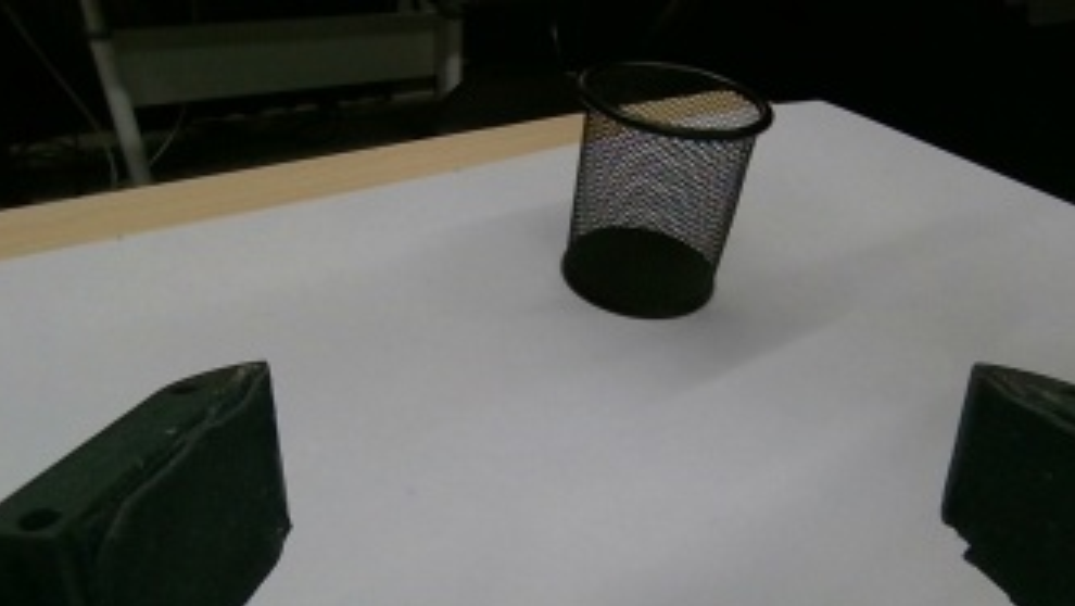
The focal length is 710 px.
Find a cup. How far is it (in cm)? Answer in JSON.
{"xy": [679, 223], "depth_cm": 32.5}
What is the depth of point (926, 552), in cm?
26.3
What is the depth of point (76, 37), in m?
1.55
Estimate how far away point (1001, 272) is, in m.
0.44
